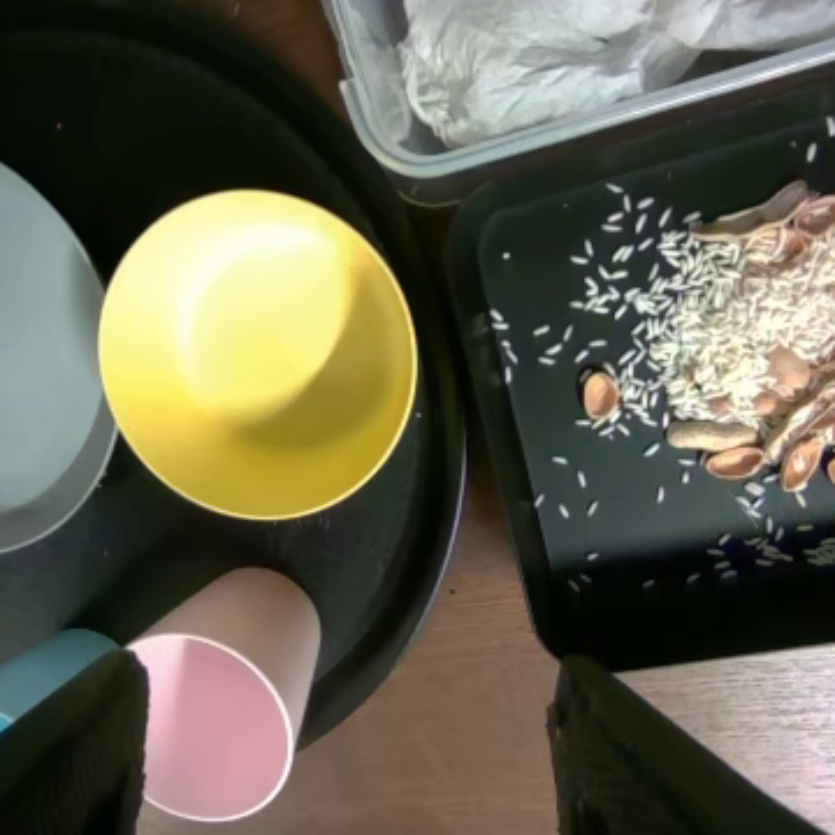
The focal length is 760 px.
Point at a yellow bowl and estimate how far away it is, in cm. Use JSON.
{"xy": [253, 328], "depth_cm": 31.2}
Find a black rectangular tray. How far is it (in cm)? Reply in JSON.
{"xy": [645, 601], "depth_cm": 31.1}
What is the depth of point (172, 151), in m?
0.311
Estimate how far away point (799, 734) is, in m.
0.316
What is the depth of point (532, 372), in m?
0.302
